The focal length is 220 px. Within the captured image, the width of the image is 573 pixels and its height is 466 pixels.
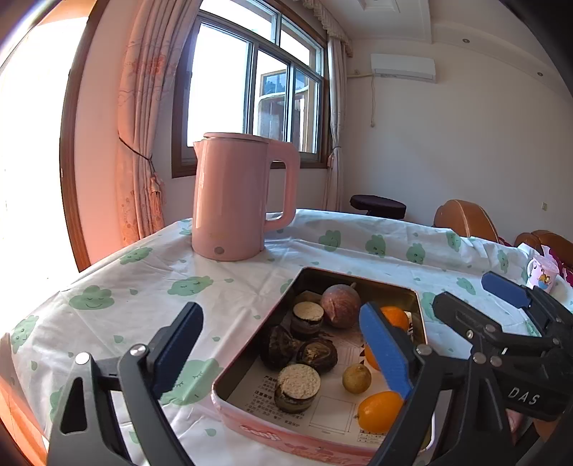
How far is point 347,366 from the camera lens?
0.595 feet

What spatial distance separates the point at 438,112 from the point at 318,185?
1735 millimetres

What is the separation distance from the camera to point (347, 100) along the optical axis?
2186 millimetres

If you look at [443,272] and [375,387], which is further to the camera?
[443,272]

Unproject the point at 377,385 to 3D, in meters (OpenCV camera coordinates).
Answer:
(0.089, 0.128, 0.156)

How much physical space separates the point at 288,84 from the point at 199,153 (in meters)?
1.772

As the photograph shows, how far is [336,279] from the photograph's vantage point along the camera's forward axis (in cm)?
26.5

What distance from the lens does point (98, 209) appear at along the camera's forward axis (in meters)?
0.664

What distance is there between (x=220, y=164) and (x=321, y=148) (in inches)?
85.26

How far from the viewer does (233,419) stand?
0.106 meters

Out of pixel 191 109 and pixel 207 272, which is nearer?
pixel 207 272

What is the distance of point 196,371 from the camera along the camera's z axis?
0.546 ft

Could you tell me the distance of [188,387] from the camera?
0.484 feet

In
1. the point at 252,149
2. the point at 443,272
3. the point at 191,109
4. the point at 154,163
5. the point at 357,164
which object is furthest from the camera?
the point at 357,164

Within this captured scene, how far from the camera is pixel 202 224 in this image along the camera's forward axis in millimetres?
358

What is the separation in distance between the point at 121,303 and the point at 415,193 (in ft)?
8.760

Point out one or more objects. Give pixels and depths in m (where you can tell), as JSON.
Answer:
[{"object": "small yellowish fruit", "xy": [356, 378], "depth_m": 0.146}, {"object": "pink tin", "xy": [287, 436]}, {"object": "round brown fruit", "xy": [340, 305], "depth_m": 0.213}, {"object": "pink kettle", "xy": [236, 195], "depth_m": 0.347}]

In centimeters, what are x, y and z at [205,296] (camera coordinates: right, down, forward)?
(-10.0, 6.8, 27.5)
